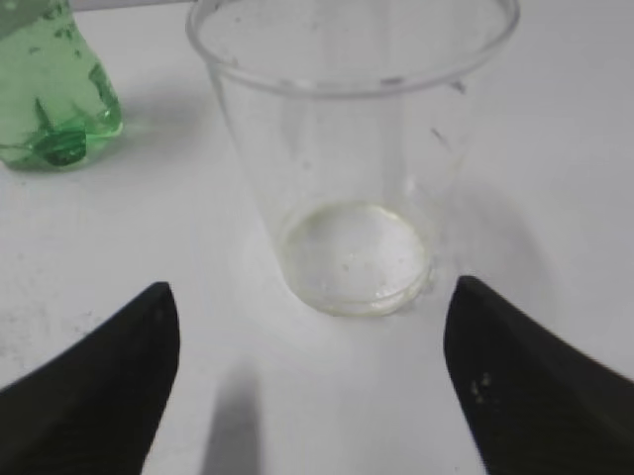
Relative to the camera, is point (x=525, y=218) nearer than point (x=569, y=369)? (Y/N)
N.

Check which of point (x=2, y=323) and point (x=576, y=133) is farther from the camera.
point (x=576, y=133)

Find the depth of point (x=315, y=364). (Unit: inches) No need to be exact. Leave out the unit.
6

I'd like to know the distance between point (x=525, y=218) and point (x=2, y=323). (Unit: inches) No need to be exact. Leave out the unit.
7

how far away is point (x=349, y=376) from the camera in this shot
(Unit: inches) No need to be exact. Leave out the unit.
6

